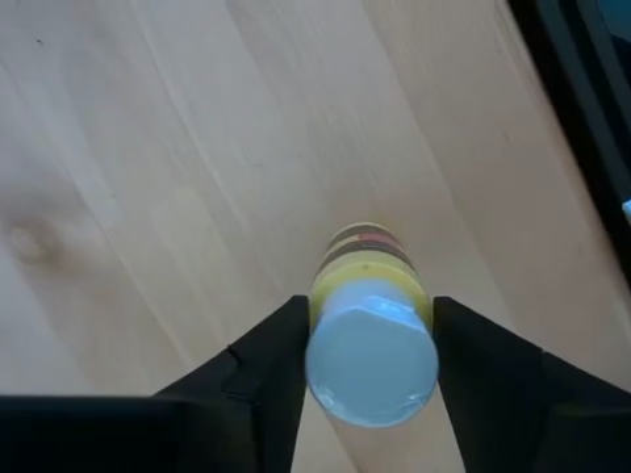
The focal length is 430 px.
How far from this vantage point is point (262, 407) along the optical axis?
61 mm

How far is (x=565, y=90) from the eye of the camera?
0.538ft

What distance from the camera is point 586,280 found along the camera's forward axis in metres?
0.176

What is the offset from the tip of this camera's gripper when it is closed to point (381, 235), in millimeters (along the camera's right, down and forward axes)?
(11, -20, 49)

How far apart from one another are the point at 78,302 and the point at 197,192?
7.7 centimetres

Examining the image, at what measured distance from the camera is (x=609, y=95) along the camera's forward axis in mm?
161

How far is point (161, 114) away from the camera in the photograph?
0.179 metres

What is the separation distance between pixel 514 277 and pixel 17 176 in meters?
0.219

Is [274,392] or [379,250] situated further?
[379,250]

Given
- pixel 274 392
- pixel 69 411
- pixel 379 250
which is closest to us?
pixel 69 411

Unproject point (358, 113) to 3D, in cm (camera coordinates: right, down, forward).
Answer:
(1.7, -5.0, 17.2)

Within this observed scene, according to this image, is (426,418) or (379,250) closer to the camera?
(379,250)

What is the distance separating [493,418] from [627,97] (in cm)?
15.3

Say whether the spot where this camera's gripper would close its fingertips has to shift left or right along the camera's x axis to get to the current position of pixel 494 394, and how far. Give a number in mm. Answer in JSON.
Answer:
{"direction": "right", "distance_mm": 17}

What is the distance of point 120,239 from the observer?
18.9cm

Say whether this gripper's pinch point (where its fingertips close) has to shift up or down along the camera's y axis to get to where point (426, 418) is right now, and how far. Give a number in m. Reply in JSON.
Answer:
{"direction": "down", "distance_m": 0.063}

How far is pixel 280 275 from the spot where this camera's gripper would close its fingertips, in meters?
0.082

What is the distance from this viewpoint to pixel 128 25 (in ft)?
0.571

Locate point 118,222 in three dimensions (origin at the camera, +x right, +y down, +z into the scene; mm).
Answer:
(-86, -6, 188)

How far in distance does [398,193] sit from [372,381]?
0.106 m

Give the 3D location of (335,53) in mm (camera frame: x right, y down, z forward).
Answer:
(8, -73, 169)

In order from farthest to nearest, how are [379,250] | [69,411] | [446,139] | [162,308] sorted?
1. [162,308]
2. [446,139]
3. [379,250]
4. [69,411]

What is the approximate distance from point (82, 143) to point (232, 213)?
0.070 metres

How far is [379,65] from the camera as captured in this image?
16.9 cm

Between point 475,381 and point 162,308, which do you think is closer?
point 475,381

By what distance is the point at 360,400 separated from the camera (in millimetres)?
85

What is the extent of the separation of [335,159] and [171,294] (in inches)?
3.70
